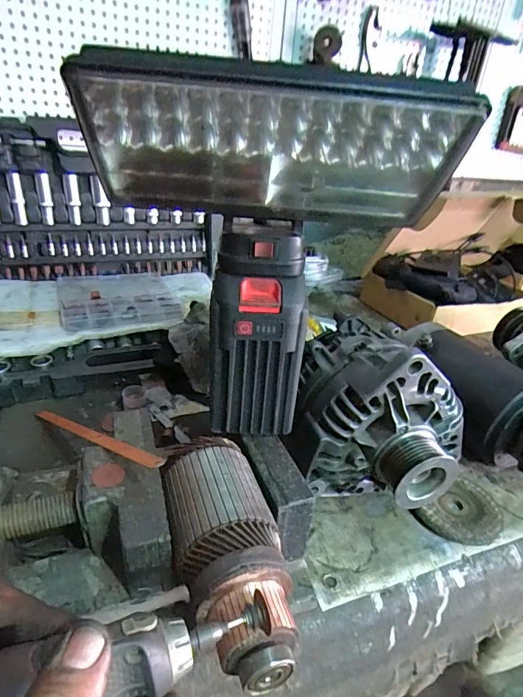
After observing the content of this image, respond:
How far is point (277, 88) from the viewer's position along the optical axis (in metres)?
0.229

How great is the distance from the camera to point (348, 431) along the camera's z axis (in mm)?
394

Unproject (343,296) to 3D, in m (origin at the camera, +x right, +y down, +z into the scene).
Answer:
(0.190, -0.120, 1.004)

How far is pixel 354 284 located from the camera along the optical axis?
102.9cm

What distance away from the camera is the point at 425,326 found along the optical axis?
600mm

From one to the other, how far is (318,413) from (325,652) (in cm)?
19.4

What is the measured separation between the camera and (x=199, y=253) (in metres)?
0.856

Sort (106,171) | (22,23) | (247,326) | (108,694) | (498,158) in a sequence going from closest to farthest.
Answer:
(108,694), (106,171), (247,326), (22,23), (498,158)

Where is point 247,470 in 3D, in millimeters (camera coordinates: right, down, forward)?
(-11, 96, 342)

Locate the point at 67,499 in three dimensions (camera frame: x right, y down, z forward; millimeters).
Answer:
(-151, 118, 339)

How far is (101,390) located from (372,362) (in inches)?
13.82

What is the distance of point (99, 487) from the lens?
32.0cm

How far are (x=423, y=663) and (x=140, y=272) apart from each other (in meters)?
0.707

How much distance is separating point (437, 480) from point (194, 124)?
35.3 centimetres

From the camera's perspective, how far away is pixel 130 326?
2.072ft

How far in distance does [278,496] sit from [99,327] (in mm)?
400

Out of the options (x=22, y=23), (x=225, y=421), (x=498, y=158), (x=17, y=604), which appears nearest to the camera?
(x=17, y=604)

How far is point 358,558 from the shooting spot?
1.307 ft

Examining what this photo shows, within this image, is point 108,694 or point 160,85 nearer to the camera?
point 108,694

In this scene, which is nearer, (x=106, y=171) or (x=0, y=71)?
(x=106, y=171)

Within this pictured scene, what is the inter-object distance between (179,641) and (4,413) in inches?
16.84

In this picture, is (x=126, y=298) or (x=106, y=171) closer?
(x=106, y=171)

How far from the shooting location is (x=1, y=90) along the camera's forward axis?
2.094 feet
